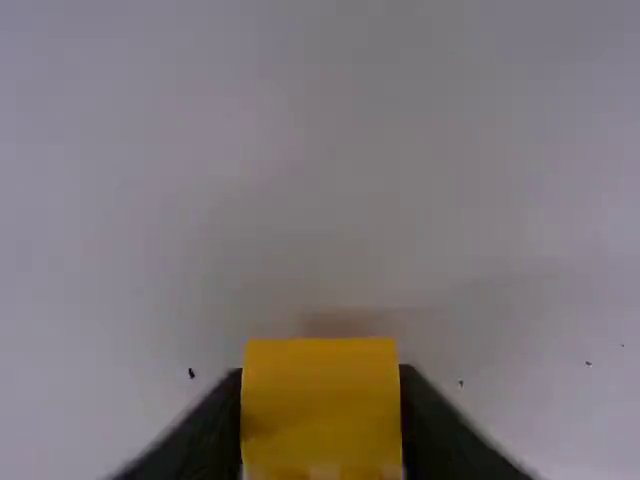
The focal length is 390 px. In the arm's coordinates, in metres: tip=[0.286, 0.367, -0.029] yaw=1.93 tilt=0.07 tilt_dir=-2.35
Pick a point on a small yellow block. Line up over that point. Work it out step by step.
Small yellow block: at (320, 411)
Where the gripper would land: (324, 388)
Offset right in the image ≈ -0.001 m
Offset up in the image ≈ 0.010 m (measured in the arm's xy plane; from this camera angle, the point appears below the landing spot)
Image right, in the arm's axes = (cos(yaw), sin(yaw)) = (cos(1.93), sin(1.93)) = (-0.352, 0.936)
Image up, in the arm's axes = (-sin(yaw), cos(yaw)) = (-0.936, -0.352)
Move = offset right * image right + offset up * image up = -0.001 * (-0.352, 0.936) + 0.010 * (-0.936, -0.352) = (-0.009, -0.004) m
New position = tip + move = (0.286, 0.367) + (-0.009, -0.004) = (0.277, 0.363) m
Length of the move = sqrt((-0.009)^2 + (-0.004)^2) = 0.010 m
Lined up before moving (within 0.02 m)? 0.010 < 0.02, so yes
